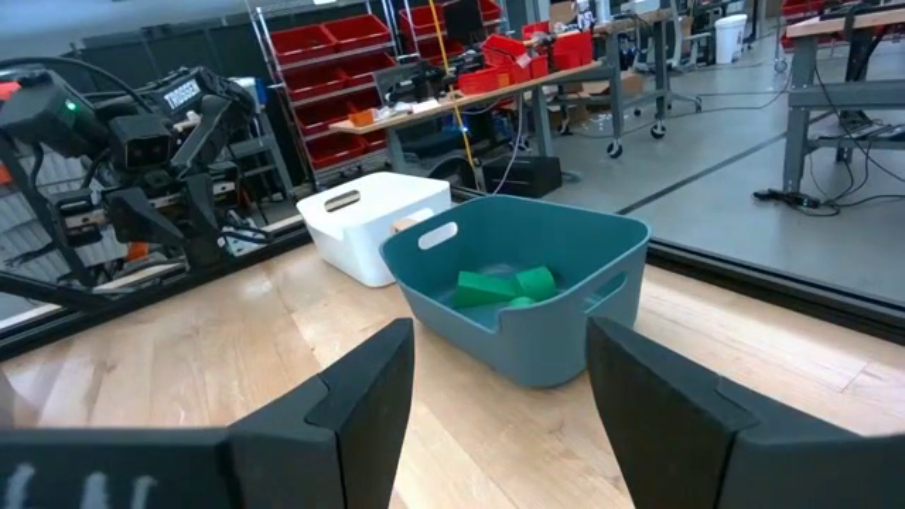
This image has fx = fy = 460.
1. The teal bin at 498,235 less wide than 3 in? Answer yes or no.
No
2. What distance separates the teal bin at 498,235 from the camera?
18.1 in
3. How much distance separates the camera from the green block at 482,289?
16.5 in
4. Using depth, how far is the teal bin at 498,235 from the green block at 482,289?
2.7 in
